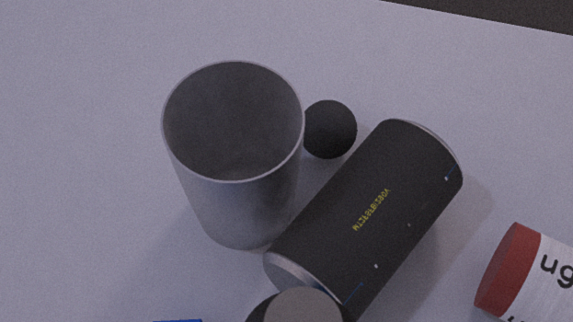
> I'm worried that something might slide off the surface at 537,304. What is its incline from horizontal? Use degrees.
47°.
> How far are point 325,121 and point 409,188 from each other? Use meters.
0.08 metres.
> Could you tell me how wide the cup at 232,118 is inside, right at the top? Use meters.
0.07 metres.
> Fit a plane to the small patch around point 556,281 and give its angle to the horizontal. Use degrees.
13°.
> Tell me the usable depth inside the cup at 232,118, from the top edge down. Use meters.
0.11 metres.
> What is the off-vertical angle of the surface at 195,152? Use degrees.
3°.
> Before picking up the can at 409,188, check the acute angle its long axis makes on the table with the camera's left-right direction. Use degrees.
51°.
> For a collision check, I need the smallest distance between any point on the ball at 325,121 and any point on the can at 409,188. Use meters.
0.01 metres.
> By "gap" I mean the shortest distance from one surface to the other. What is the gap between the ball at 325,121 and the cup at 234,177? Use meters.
0.02 metres.
